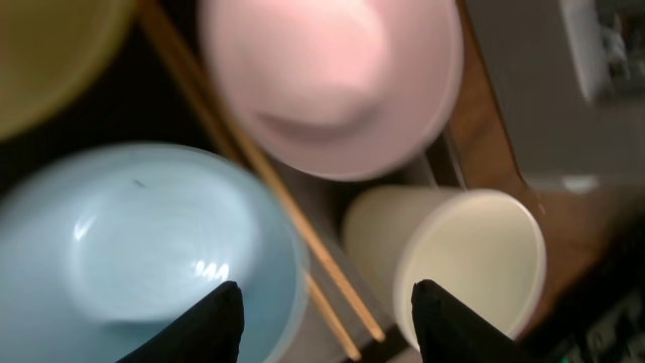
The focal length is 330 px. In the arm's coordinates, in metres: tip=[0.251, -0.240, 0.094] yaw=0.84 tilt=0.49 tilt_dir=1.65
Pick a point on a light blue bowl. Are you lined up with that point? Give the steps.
Light blue bowl: pixel (142, 222)
Going straight down, the gripper lands at: (269, 231)
Offset right in the picture ≈ -0.063 m
Offset up in the picture ≈ 0.004 m
Picture right, in the arm's axes = (cos(yaw), sin(yaw)) = (cos(0.84), sin(0.84)) = (0.667, 0.745)
Picture up, in the arm's axes = (-sin(yaw), cos(yaw)) = (-0.745, 0.667)
Move = offset right × picture right + offset up × picture up = -0.063 × (0.667, 0.745) + 0.004 × (-0.745, 0.667) = (-0.045, -0.044) m
New position = tip + move = (0.251, -0.240) + (-0.045, -0.044) = (0.206, -0.284) m
Distance to move = √((-0.045)² + (-0.044)²) = 0.063 m
Lined up (within 0.02 m)? 0.063 ≥ 0.02, so no
